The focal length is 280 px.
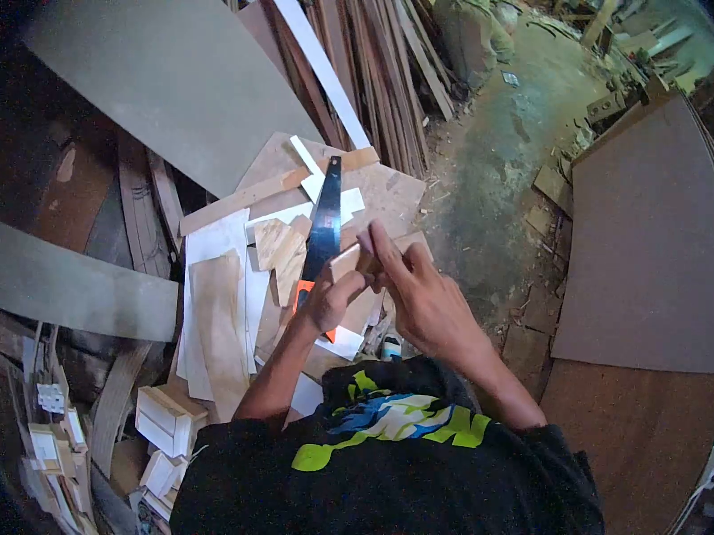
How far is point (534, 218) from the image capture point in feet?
4.588

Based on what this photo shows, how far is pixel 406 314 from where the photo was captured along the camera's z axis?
0.270 metres

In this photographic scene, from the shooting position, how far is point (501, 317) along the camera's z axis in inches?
53.41

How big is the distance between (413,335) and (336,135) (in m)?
1.160

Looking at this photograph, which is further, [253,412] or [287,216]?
[287,216]

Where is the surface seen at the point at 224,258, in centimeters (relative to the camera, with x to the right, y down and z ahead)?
(-35.9, -2.5, 68.4)

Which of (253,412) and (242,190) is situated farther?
(242,190)

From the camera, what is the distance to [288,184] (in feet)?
2.515

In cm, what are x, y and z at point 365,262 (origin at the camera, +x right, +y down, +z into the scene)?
(0.9, -0.6, 32.2)

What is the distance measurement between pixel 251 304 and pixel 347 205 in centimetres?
38.0

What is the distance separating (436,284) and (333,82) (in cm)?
95.5

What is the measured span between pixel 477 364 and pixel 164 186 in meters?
0.917

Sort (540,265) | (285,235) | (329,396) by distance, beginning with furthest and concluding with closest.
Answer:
(540,265), (285,235), (329,396)

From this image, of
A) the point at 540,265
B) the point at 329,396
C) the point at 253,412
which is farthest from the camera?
the point at 540,265

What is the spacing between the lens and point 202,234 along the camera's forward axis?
0.738 metres

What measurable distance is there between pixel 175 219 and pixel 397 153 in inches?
42.60

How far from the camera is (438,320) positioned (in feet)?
0.845

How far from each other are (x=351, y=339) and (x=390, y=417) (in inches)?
14.41

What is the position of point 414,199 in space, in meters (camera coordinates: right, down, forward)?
(0.162, -0.192, 0.749)

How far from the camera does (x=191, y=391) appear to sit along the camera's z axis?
2.056ft

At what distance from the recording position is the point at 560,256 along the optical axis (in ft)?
4.325

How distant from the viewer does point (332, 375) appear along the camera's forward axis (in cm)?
60.7
